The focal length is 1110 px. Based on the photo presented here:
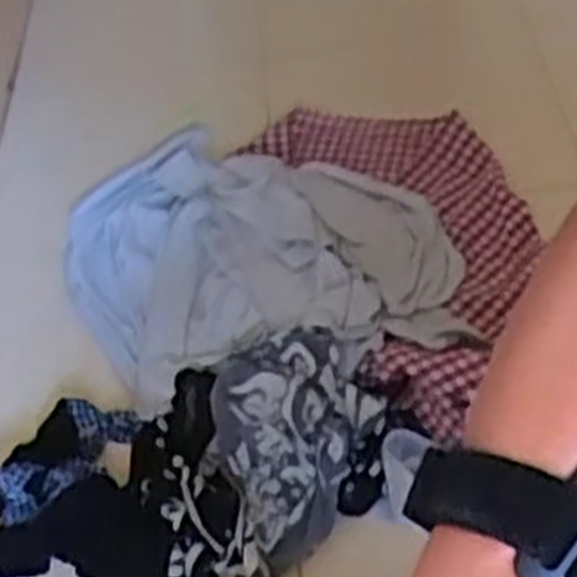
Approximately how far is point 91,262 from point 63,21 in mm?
474

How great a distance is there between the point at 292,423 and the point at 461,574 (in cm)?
51.7

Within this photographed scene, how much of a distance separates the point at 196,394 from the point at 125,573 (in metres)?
0.155

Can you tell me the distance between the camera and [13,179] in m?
1.157

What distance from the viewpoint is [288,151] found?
1107mm

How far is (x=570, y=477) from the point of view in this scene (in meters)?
0.279

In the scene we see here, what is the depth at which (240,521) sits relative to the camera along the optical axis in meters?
0.773

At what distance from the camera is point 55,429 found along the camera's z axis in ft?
2.824

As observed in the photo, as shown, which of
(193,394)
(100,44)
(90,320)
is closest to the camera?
(193,394)

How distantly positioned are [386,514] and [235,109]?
2.385ft

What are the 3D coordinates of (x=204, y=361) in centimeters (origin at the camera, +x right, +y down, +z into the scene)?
(-6.8, 6.0, 89.9)

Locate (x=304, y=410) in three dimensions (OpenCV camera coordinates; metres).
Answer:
(0.012, 0.088, 0.797)

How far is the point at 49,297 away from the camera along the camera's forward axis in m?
1.110

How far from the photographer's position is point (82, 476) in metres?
0.785

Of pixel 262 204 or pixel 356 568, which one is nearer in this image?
pixel 356 568

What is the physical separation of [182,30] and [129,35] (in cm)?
6.6

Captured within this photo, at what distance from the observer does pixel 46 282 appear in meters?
1.106

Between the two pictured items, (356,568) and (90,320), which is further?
(90,320)

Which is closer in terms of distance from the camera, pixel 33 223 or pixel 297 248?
pixel 297 248

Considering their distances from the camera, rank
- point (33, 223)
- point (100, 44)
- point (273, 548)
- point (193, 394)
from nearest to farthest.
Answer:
1. point (273, 548)
2. point (193, 394)
3. point (33, 223)
4. point (100, 44)

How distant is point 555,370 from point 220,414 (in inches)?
21.74

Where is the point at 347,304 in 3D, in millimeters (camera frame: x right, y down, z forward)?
(48, 13, 897)

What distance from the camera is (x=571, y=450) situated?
0.281 meters
